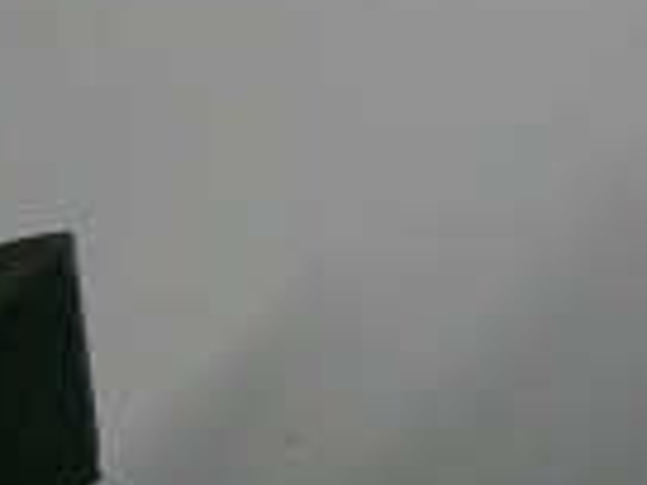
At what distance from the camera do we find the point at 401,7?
18.6 cm

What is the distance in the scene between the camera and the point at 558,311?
0.480ft

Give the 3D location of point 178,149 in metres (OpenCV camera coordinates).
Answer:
(-0.024, -0.016, 0.181)

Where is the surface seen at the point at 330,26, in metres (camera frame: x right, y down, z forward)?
(0.002, -0.039, 0.188)

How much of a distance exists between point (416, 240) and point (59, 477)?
7.8 centimetres

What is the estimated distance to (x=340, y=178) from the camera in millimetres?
169

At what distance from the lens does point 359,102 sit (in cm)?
17.7

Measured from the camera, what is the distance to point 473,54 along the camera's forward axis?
0.579 ft

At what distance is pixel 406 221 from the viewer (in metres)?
0.16

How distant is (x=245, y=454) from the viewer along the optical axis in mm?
147

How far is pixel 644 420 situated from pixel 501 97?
61mm

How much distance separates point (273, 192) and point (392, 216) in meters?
0.02

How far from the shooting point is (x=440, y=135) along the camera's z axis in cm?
16.9

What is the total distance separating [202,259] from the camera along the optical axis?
16.7 centimetres

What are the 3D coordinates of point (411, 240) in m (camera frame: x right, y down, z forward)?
(0.014, 0.000, 0.159)

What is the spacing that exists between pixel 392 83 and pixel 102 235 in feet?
0.18

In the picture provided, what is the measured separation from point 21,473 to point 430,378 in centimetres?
7.0
